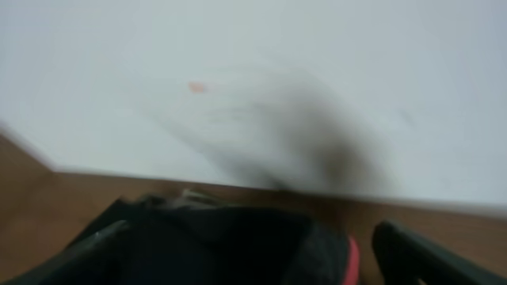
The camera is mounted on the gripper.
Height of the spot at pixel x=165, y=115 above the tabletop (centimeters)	12.3
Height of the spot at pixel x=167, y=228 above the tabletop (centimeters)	8.4
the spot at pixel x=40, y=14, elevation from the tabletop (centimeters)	23.8
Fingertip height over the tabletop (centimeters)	20.8
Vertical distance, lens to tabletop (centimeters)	30.0
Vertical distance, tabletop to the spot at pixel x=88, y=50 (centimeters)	20.3
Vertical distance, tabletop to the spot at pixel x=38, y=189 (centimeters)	0.0
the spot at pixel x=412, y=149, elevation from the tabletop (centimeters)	10.3
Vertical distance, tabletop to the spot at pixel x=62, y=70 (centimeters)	18.1
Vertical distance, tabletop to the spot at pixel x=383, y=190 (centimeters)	3.0
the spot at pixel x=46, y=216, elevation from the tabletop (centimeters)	0.0
